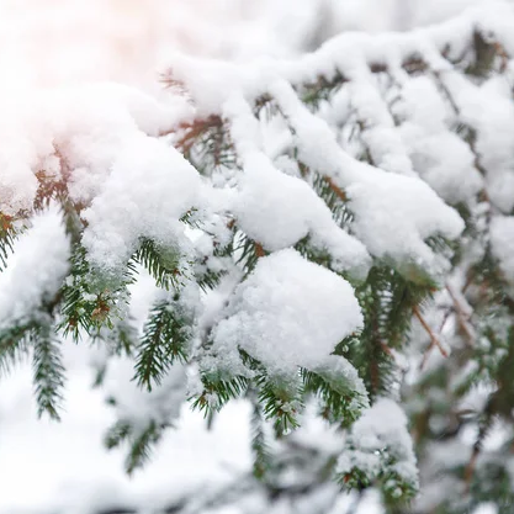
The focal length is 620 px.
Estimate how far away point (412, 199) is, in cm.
52.9
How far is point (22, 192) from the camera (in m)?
0.412
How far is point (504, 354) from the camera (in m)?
0.687
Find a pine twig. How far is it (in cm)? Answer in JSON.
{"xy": [432, 335], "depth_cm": 51.1}
